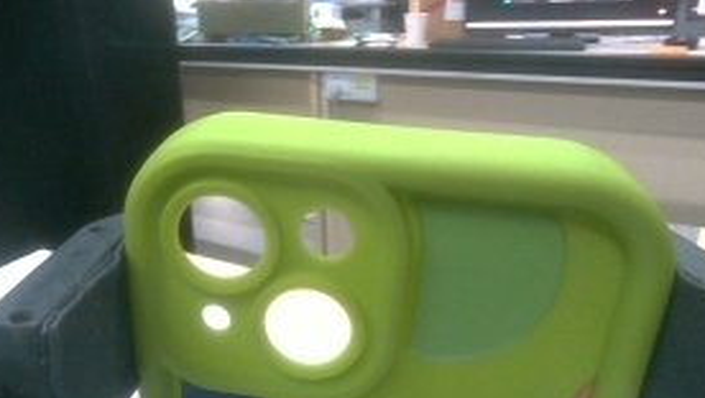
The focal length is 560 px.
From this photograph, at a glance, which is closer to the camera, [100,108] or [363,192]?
[363,192]

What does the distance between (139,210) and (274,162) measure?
0.073 ft

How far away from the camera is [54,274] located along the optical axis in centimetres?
7.6

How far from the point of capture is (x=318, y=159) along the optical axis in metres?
0.075

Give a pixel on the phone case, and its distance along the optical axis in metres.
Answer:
(392, 327), 0.081 metres

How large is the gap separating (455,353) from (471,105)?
1546 mm

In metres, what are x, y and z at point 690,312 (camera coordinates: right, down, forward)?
(0.047, 0.016, 0.080)

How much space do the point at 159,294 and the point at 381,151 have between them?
4.1 centimetres

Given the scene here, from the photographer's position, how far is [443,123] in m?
1.624

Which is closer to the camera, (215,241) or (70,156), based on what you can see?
(70,156)

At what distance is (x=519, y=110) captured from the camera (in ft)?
5.005

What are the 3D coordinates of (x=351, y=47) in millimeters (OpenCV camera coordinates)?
(-4, -319, 1170)

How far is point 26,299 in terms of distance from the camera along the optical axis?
6.9 cm

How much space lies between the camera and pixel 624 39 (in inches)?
64.33

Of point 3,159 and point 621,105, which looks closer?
point 3,159

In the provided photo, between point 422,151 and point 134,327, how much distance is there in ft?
0.173

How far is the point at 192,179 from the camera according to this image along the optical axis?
0.256 ft

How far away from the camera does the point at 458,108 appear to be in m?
1.589
